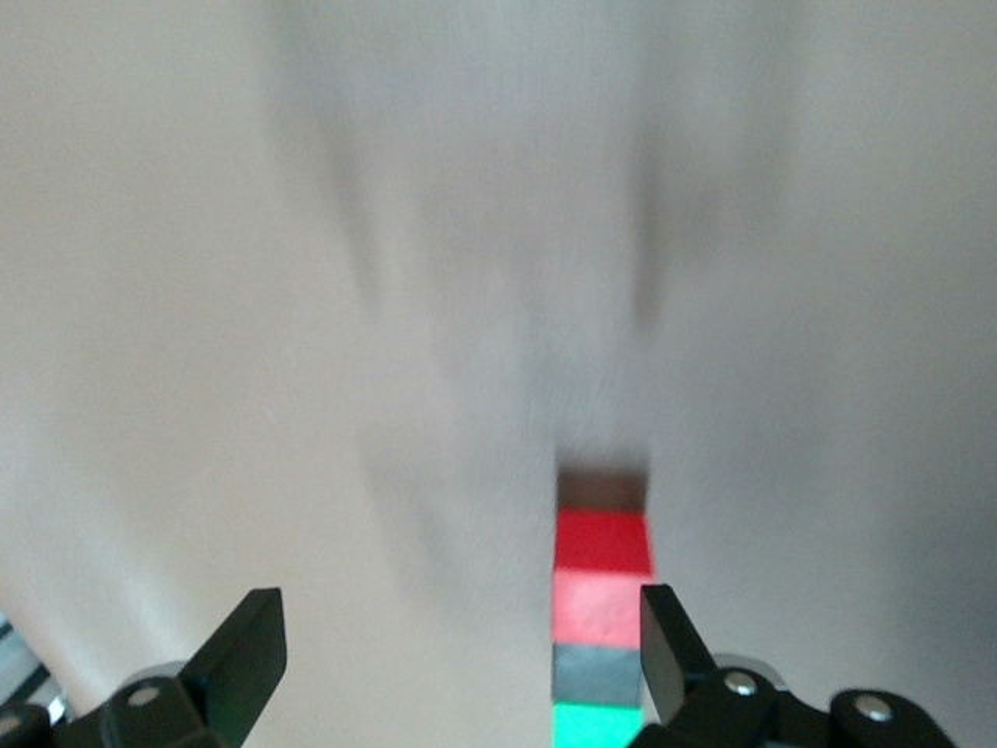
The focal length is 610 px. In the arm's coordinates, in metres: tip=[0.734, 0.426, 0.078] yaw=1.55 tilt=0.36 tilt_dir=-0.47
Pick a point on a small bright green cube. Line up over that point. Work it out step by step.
Small bright green cube: pixel (583, 725)
Where the gripper would land: (503, 449)
Offset right in the picture ≈ 0.036 m
Offset up in the picture ≈ -0.079 m
Picture right, in the arm's axes = (cos(yaw), sin(yaw)) = (cos(1.55), sin(1.55)) = (0.021, 1.000)
Picture up, in the arm's axes = (-sin(yaw), cos(yaw)) = (-1.000, 0.021)
Move = offset right × picture right + offset up × picture up = 0.036 × (0.021, 1.000) + (-0.079) × (-1.000, 0.021) = (0.080, 0.034) m
Goal = tip + move = (0.734, 0.426) + (0.080, 0.034) = (0.814, 0.460) m
Distance to move = √(0.080² + 0.034²) = 0.087 m
Lined up before the move (within 0.02 m)? 0.087 ≥ 0.02, so no
